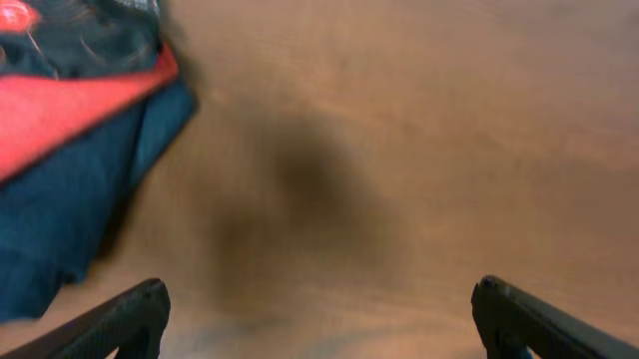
> How far should you strafe to line up with the dark fabric seen at (92, 39), in mm? No need to be exact. Don't use digits.
One hundred twenty-two millimetres left.
> Find how much the dark fabric seen at (92, 39) is above or below the end effector axis, per the wrist camera. Report lengths in mm. No need to be exact. Don't use digits.
Sixty-four millimetres up.
> What advance is still needed to bring the fingertips level with the dark fabric seen at (92, 39), in mm? No need to be exact. Don't use digits.
One hundred sixteen millimetres.
